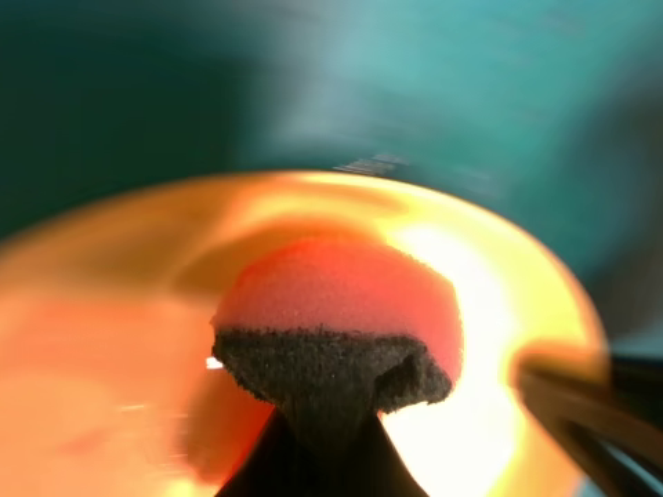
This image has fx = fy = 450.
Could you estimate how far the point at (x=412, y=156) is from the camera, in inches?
I'd estimate 4.0 in.
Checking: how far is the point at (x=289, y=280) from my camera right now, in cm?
The depth is 8.0 cm.
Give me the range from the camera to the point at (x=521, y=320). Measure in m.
0.128 m from the camera.
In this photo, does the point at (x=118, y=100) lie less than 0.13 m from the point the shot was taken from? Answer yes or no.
yes
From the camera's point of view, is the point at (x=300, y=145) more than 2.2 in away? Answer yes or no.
yes
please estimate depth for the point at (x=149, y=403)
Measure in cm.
Depth: 10.6 cm.
